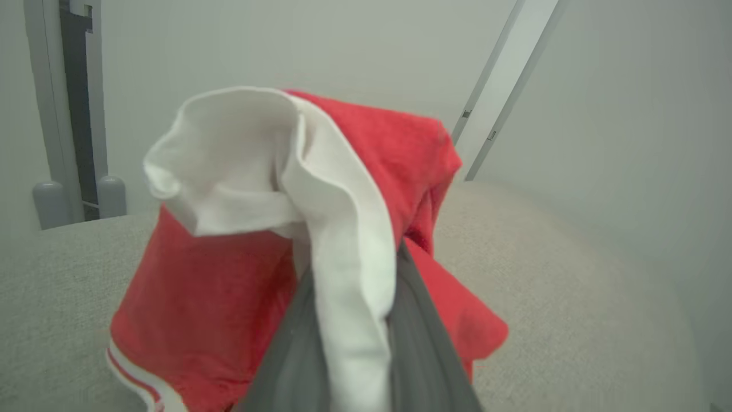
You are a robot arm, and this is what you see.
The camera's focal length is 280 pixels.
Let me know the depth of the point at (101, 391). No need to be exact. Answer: 138 mm
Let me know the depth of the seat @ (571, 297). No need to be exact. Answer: 350 mm
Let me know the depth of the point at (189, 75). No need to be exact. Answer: 454 mm
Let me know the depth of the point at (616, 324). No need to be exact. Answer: 329 mm
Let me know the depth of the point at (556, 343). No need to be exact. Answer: 273 mm
